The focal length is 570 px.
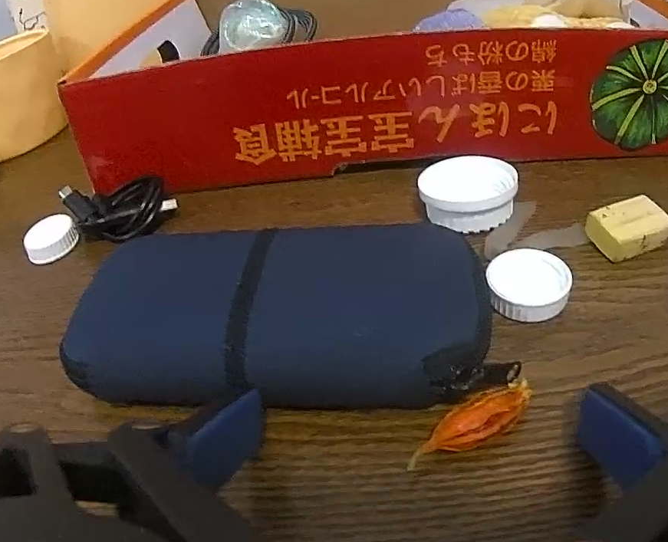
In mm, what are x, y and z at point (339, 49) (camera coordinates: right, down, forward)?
(0, -95, 233)

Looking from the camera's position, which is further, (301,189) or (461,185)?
(301,189)

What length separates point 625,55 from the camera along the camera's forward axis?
0.22m

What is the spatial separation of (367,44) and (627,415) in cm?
18.3

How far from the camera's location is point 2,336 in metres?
0.22

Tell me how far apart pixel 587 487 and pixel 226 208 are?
202 millimetres

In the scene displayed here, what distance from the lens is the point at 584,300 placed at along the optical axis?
0.616 feet

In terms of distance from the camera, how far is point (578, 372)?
0.17 metres

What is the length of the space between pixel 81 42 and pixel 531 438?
0.44 meters

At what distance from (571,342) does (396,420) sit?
0.210ft

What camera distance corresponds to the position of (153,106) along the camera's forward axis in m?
0.26

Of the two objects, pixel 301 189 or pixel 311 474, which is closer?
pixel 311 474

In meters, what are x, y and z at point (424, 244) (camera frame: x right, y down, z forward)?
(0.029, -0.009, 0.183)

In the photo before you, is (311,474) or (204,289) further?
(204,289)

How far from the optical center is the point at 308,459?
0.517 feet

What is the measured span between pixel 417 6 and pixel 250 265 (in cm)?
33.2

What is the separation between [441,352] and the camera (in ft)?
0.49

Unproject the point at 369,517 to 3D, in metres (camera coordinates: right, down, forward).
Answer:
(0.008, 0.065, 0.141)

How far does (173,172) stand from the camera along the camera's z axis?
279 mm

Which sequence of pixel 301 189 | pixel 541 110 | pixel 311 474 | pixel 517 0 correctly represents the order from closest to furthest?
pixel 311 474 < pixel 541 110 < pixel 301 189 < pixel 517 0

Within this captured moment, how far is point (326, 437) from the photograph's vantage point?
0.533 feet

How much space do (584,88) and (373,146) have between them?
0.10 m

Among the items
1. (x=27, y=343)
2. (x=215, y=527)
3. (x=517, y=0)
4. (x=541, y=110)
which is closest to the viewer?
(x=215, y=527)
